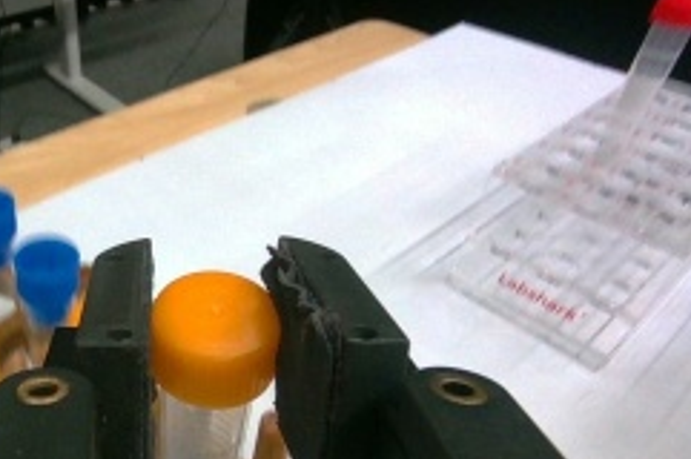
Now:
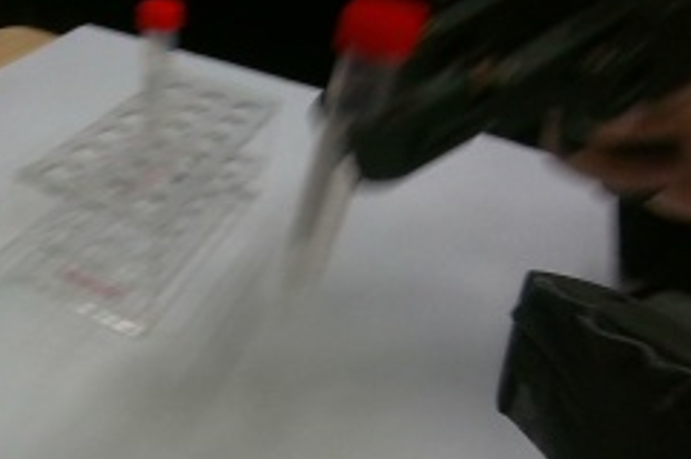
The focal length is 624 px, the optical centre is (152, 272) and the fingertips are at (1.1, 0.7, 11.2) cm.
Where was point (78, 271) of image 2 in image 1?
[524, 281]
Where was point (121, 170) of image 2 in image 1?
[604, 179]
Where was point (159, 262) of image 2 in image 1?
[629, 289]
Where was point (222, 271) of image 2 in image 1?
[686, 315]
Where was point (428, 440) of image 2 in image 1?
out of view
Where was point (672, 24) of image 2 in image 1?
out of view
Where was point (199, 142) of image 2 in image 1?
out of view
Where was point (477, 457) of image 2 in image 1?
out of view
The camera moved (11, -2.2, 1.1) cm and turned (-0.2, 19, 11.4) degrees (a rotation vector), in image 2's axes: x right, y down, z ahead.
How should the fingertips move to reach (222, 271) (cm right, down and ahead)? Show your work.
Match in image 1: (686, 315)
Lens distortion: small
Without the rotation = (686, 315) rotated by (0.2, -19, -11.4) degrees = (398, 236)
Shift in x = 398 - 222 = 176 px
Pixels from centre = 398 - 152 = 246 px
Depth = (focal length × move right - pixels from centre × move ahead) / shift = (624 × 11 - 246 × 1.1) / 176 = (6864 - 270.6) / 176 = 6593.4 / 176 = 37.5 cm
Right of the camera = (x - centre x) × depth / focal length = (222 - 152) × 37.5 / 624 = 4.2 cm
Down from the camera = (y - centre y) × depth / focal length = (271 - 272) × 37.5 / 624 = -0.1 cm
From the fingertips = (right, down, depth) - fingertips = (4.2, -0.1, 37.5) - (1.1, 0.7, 11.2) = (3.1, -0.8, 26.3) cm
If I closed now, would that point be between the fingertips? no
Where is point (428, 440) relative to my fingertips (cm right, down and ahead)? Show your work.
Match in image 1: out of view, so can't triangulate
Depth by eye ≈ 28.6 cm
Right of the camera ≈ 12.8 cm
Down from the camera ≈ 7.8 cm
From the fingertips = (right, down, depth) - fingertips = (12.8, 7.8, 28.6) - (1.1, 0.7, 11.2) = (11.7, 7.1, 17.4) cm
If I closed now, would that point be between the fingertips? no
